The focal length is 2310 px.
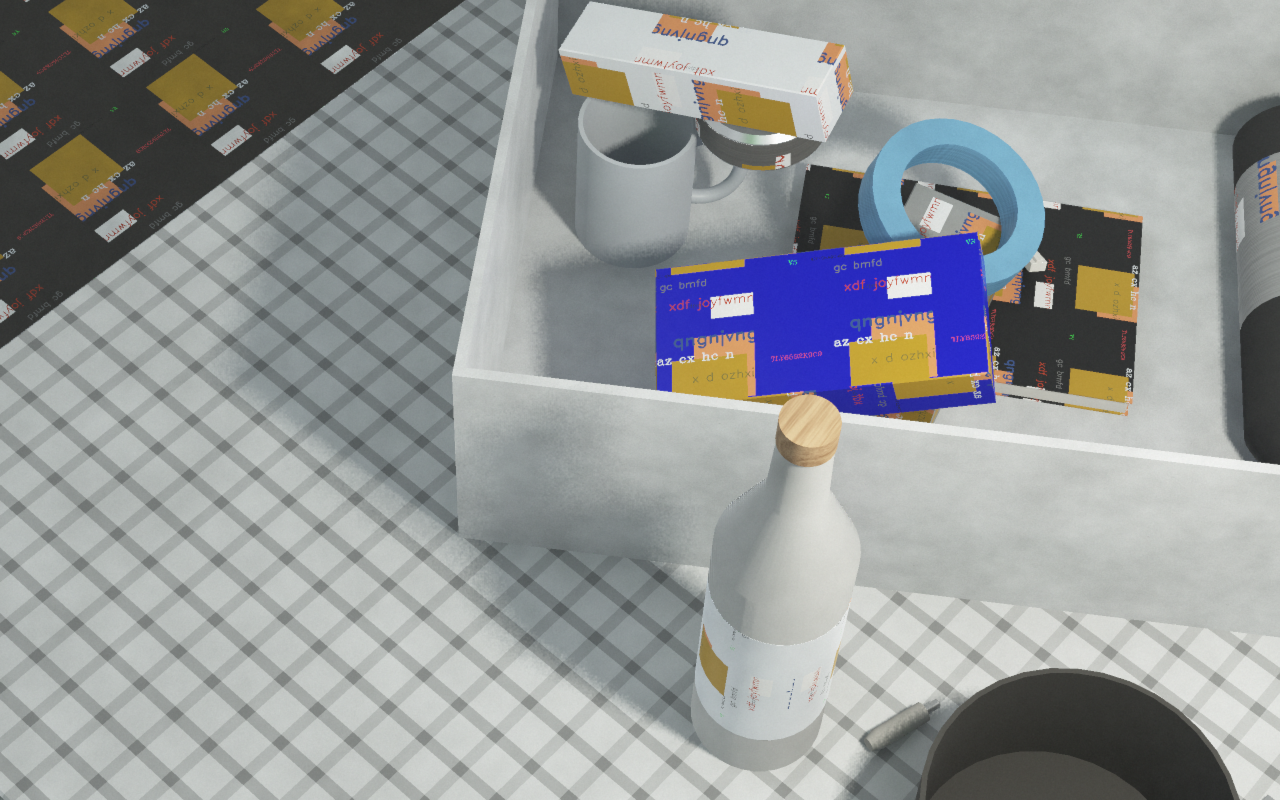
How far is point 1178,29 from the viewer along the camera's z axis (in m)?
1.52

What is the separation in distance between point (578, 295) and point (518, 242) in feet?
0.17

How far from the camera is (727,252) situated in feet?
4.99

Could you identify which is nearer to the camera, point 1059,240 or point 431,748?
point 431,748

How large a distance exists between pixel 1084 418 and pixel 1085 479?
200mm

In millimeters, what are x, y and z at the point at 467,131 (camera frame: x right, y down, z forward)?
(-118, -183, 1575)

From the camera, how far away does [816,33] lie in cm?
156.4

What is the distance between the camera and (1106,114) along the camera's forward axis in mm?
1596

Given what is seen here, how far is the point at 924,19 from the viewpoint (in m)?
1.54

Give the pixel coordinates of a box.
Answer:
(708,70)

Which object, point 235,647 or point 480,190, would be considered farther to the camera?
point 480,190

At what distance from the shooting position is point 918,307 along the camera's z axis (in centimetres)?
130.9

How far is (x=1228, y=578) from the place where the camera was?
1330 millimetres

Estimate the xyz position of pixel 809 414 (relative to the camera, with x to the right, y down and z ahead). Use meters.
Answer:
(0.080, 0.007, 1.089)

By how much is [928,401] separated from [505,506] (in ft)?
0.84

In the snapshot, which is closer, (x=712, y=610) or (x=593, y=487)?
(x=712, y=610)

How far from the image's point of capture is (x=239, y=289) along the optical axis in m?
1.49

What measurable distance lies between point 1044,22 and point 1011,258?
22.9 cm
